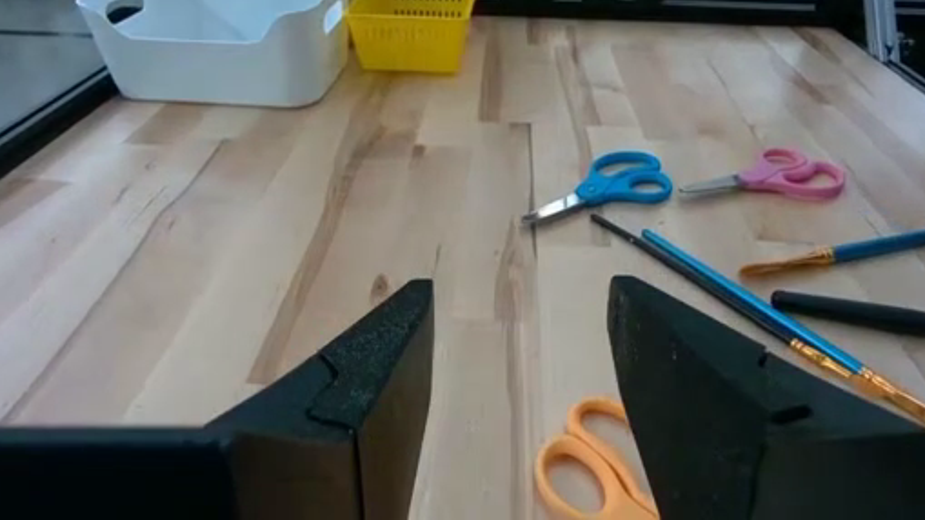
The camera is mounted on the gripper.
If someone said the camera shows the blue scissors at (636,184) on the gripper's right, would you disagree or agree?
agree
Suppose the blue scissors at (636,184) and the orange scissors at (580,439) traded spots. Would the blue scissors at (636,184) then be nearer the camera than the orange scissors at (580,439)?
yes
